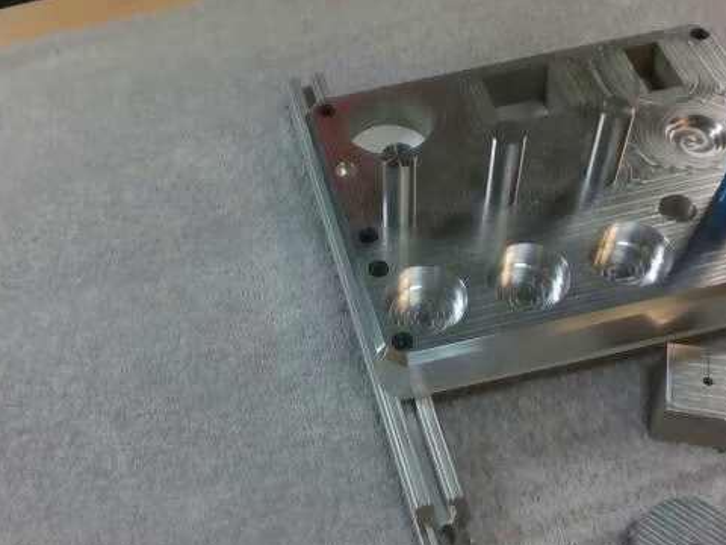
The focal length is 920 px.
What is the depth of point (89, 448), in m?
0.47
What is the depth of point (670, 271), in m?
0.45
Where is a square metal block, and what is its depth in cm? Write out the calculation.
Position in the image: (704, 406)
Opposite edges: (695, 444), (711, 352)
Span in pixels = sqrt((711 - 695)^2 + (444 - 352)^2) = 93 px
Actual span: about 4.6 cm
Distance from the camera = focal length * actual span / span in pixels = 920 * 4.6 / 93 = 45.5 cm
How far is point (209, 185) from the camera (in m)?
0.57
